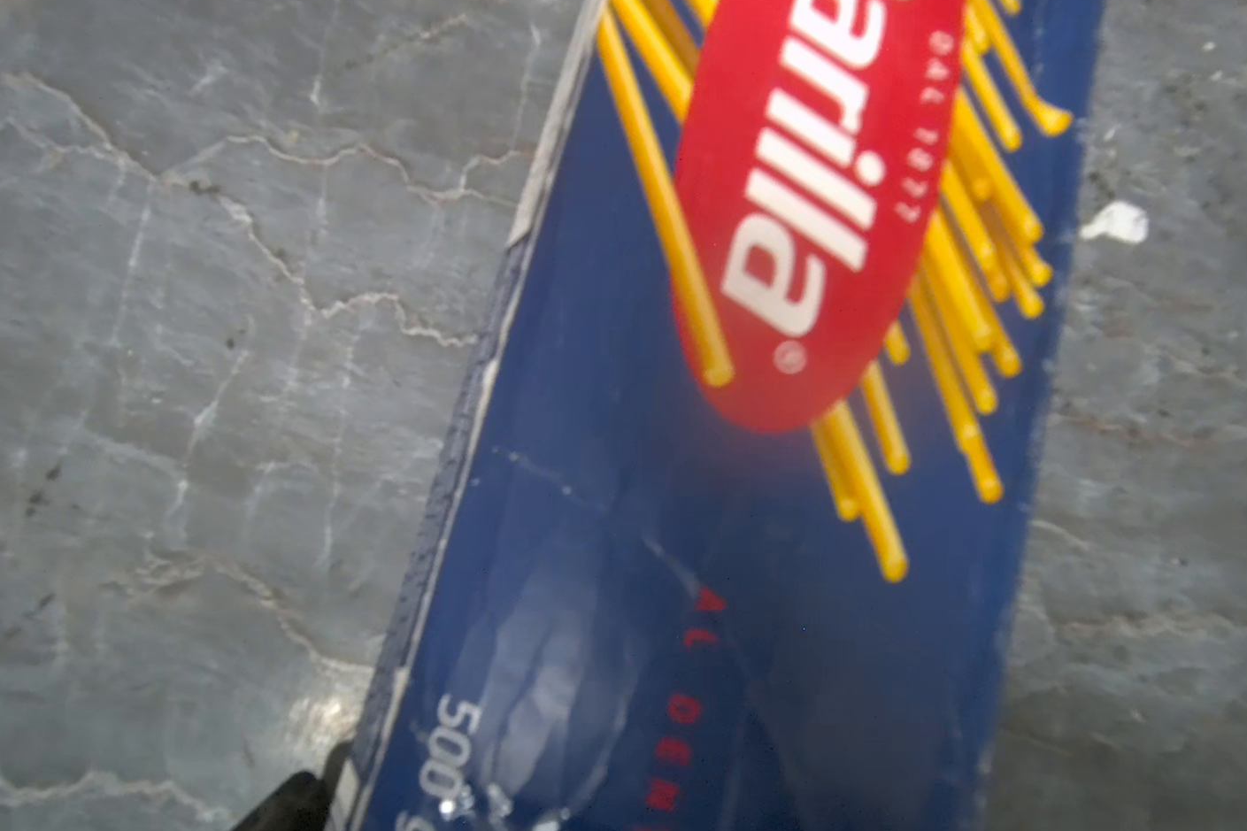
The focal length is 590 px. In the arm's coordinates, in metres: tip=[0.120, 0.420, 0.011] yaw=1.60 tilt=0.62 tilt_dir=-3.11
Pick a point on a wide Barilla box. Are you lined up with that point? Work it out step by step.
Wide Barilla box: at (664, 780)
Where the gripper would land if it went straight down: (593, 800)
Error right in the image ≈ 0.007 m
Error up in the image ≈ 0.014 m
Image right, in the arm's axes = (cos(yaw), sin(yaw)) = (cos(1.60), sin(1.60)) = (-0.029, 1.000)
Image up, in the arm's axes = (-sin(yaw), cos(yaw)) = (-1.000, -0.029)
Move = error right · image right + error up · image up = 0.007 · (-0.029, 1.000) + 0.014 · (-1.000, -0.029) = (-0.014, 0.007) m
Target = tip + move = (0.120, 0.420) + (-0.014, 0.007) = (0.106, 0.427) m
Distance to move = √((-0.014)² + 0.007²) = 0.016 m
Lined up (within 0.02 m)? 0.016 < 0.02, so yes
